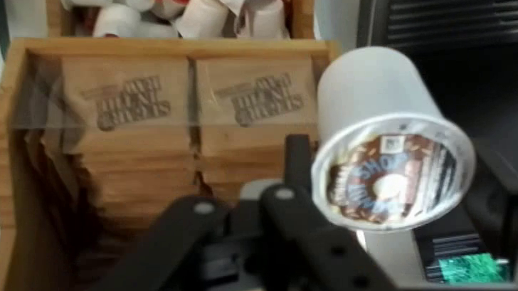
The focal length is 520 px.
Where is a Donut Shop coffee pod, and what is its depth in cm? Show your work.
Pixel: (394, 163)
Endpoints: (320, 134), (472, 146)
Span in pixels = sqrt((472 - 320)^2 + (146 - 134)^2) = 152 px
Physical span ≈ 4.4 cm
Depth = focal length * physical span / span in pixels = 520 * 4.4 / 152 = 15.1 cm
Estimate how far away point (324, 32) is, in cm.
46.5
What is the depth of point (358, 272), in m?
0.090
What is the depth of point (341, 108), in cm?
15.6
